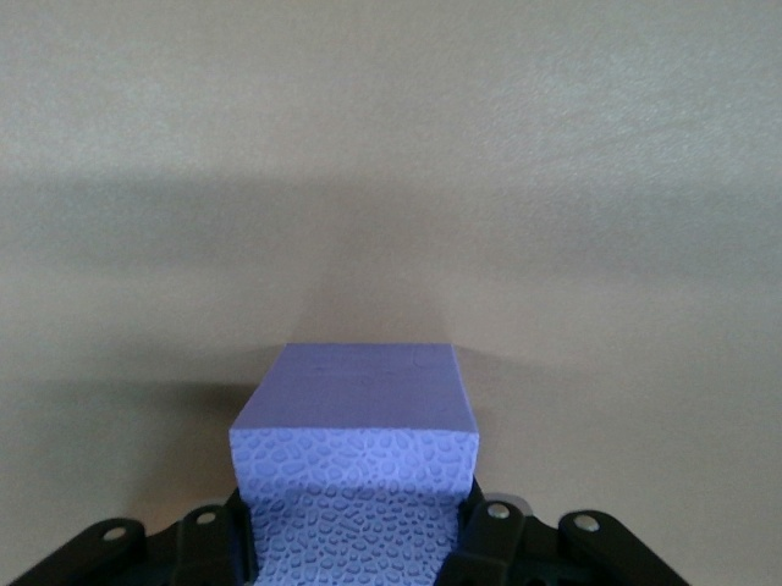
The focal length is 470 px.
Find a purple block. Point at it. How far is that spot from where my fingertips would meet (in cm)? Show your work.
Where the fingertips would meet: pixel (362, 466), depth: about 16.4 cm
Purple block: pixel (354, 440), depth: about 11.8 cm
Ahead = object depth - fingertip depth = 11.8 - 16.4 = -4.6 cm
Right of the fingertips: about 0.1 cm
Down from the fingertips: about -2.4 cm
Distance = sqrt(ahead^2 + right^2 + down^2) = sqrt((-4.6)^2 + 0.1^2 + (-2.4)^2) = 5.2 cm
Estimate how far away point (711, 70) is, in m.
0.142
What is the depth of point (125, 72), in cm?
14.7
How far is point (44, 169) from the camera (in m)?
0.156
